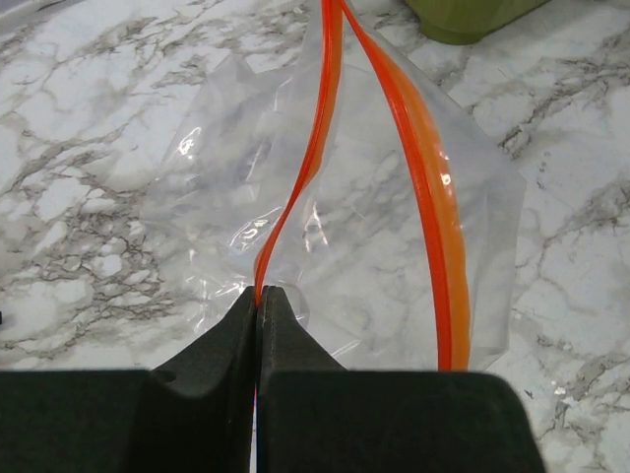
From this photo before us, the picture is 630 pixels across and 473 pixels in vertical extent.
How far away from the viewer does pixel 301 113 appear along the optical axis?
0.452 metres

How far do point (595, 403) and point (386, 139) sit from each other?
11.69 inches

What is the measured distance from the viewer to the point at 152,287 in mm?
395

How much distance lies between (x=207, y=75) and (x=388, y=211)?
253mm

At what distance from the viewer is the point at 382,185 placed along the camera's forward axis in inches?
16.90

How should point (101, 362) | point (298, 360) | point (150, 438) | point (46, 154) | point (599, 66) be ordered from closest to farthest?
1. point (150, 438)
2. point (298, 360)
3. point (101, 362)
4. point (46, 154)
5. point (599, 66)

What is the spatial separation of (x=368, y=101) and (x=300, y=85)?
2.96 inches

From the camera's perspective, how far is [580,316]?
390 millimetres

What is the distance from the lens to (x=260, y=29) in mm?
493

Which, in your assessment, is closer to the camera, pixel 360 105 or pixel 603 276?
pixel 603 276

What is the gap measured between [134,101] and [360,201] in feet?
0.902

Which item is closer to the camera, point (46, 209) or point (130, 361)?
point (130, 361)

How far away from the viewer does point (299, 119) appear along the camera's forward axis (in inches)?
17.70

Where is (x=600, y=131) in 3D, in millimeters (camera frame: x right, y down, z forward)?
(286, -105, 449)

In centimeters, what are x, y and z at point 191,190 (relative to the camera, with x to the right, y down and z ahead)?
(-12.6, -4.7, 42.7)

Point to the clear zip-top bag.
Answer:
(374,197)

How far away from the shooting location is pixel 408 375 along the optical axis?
3.4 cm

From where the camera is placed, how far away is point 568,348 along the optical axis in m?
0.381
